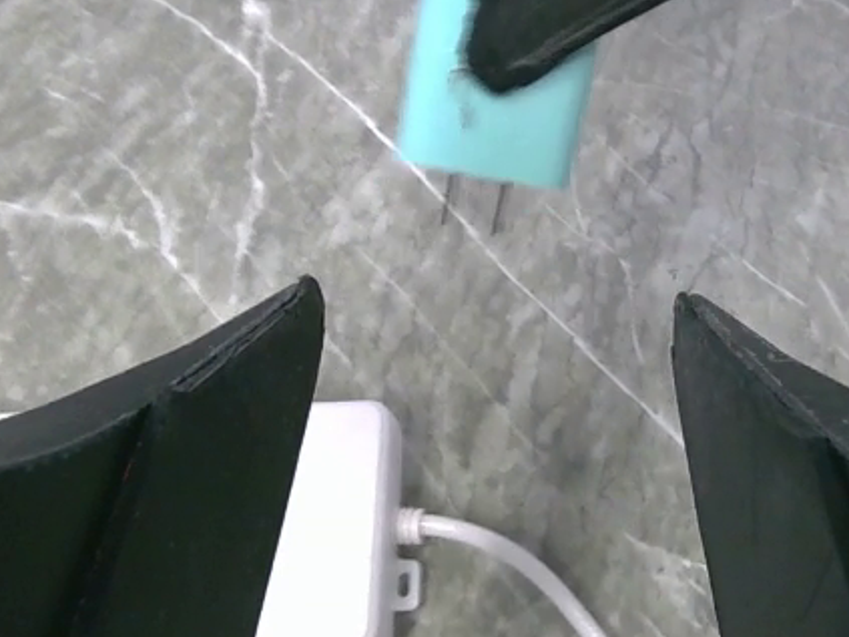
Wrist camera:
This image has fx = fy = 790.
What's the distance from the claw tips to the power strip @ (340, 585)? In centimeters, please.
=> 14.0
